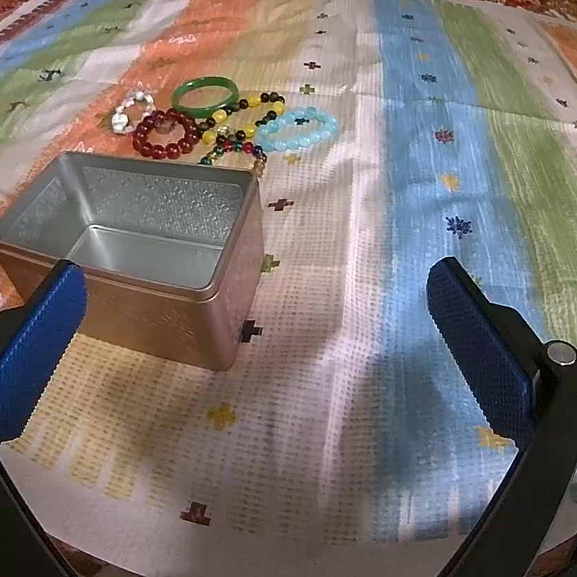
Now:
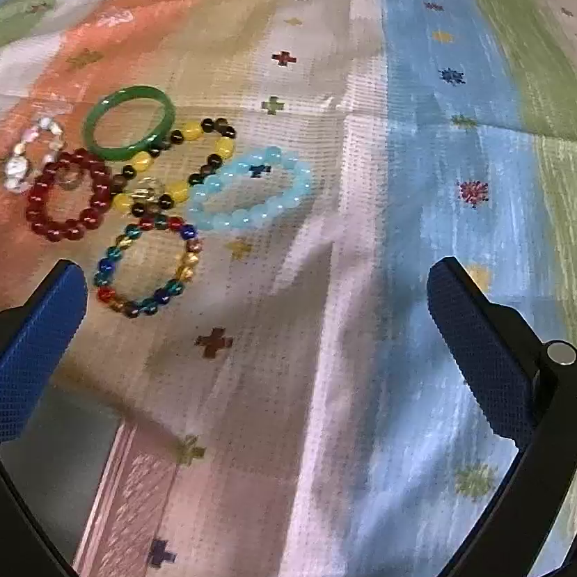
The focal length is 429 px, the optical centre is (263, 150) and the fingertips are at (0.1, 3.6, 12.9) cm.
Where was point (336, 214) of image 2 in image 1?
[353, 143]
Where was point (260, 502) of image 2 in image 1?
[323, 283]
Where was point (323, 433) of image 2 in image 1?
[358, 248]
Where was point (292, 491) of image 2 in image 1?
[343, 274]
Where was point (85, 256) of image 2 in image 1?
[184, 165]
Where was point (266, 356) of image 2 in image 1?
[317, 206]
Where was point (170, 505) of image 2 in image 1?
[256, 296]
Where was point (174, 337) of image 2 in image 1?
[253, 203]
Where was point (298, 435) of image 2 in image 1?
[343, 244]
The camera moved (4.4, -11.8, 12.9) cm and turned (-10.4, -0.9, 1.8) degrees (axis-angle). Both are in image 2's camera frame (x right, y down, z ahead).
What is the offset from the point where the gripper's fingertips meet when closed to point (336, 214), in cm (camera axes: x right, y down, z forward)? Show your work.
In image 1: (353, 143)
Lens distortion: small
Corrected for the turn = (353, 143) rotated by (10.4, 0.9, -1.8) degrees = (360, 61)
Parallax in y = 61 - 214 = -153 px
Pixels from centre = 61 - 150 = -89 px
Depth = (focal length * move down - pixels from centre * move ahead) / parallax = (429 * (-11.8) - (-89) * 12.9) / (-153) = (-5062.2 - (-1148.1)) / (-153) = -3914.1 / (-153) = 25.6 cm
Right of the camera = (x - centre x) * depth / focal length = (336 - 263) * 25.6 / 429 = 4.4 cm
Down from the camera = (y - centre y) * depth / focal length = (214 - 150) * 25.6 / 429 = 3.8 cm
Offset = (right, down, depth) - fingertips = (4.4, 3.8, 25.6) - (0.1, 3.6, 12.9) = (4.3, 0.2, 12.7) cm
Would the fingertips close on that exact spot? no
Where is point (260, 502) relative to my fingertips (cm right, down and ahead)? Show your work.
In image 1: (323, 283)
Lens distortion: too large to triangulate
Depth ~ 14.1 cm
Right of the camera ~ -0.1 cm
Down from the camera ~ 15.5 cm
Offset = (right, down, depth) - fingertips = (-0.1, 15.5, 14.1) - (0.1, 3.6, 12.9) = (-0.2, 11.9, 1.2) cm
Would the fingertips close on that exact spot? no
